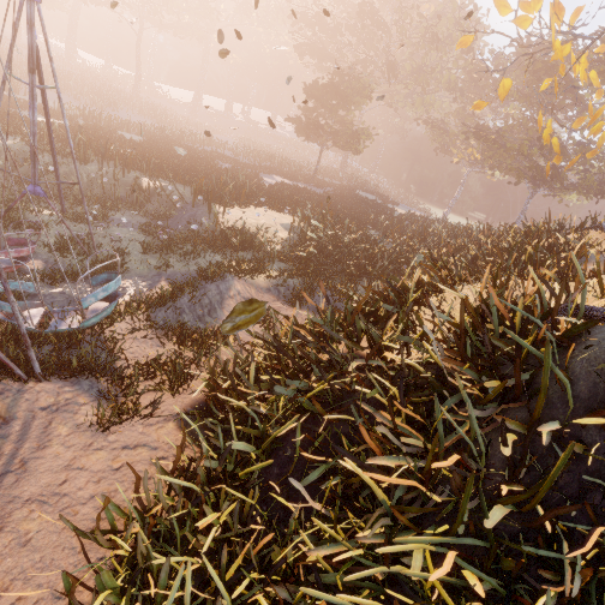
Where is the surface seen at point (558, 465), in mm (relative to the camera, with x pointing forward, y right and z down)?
(2845, 1978, 1257)

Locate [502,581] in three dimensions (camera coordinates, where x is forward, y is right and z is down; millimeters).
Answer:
(3349, 1837, 2566)

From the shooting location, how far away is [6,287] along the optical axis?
5848mm

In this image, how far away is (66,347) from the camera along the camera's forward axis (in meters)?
7.71

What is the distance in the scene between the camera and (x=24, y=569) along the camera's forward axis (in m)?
4.17

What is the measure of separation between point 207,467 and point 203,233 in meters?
11.2

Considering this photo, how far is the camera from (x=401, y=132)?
217 feet

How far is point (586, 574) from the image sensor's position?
2665 mm

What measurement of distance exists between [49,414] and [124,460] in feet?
5.20

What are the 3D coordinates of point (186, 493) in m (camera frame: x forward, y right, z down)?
(4.77, -1.46, 2.42)

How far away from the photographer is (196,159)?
26.9 m

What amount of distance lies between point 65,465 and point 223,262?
26.5ft

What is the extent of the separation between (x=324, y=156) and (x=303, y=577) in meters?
78.8

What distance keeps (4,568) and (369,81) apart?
3473 cm

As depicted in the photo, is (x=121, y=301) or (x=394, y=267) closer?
(x=121, y=301)

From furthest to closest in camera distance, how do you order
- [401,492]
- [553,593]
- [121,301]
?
1. [121,301]
2. [401,492]
3. [553,593]

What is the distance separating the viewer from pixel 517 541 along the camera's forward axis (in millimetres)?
3408

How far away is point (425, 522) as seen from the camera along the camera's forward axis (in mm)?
3911

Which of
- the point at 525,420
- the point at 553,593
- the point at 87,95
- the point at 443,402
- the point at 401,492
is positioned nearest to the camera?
the point at 553,593

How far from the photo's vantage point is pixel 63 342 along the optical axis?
7358 mm

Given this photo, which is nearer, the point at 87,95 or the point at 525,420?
the point at 525,420

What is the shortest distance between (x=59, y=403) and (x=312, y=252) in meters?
10.8

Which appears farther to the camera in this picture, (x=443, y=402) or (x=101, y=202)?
(x=101, y=202)
